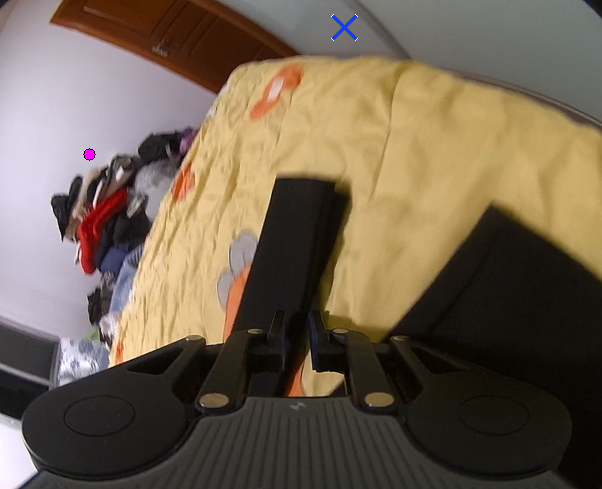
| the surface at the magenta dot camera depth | 178cm |
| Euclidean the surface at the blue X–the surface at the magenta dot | 225cm |
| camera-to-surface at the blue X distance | 63cm |
